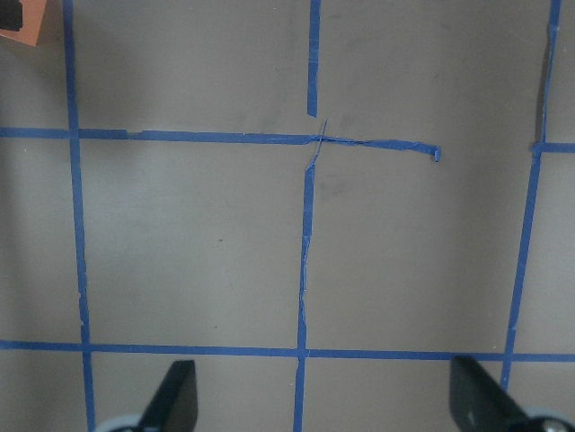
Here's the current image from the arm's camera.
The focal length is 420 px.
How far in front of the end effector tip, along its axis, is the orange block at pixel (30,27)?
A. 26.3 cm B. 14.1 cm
A.
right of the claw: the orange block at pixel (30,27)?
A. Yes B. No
B.
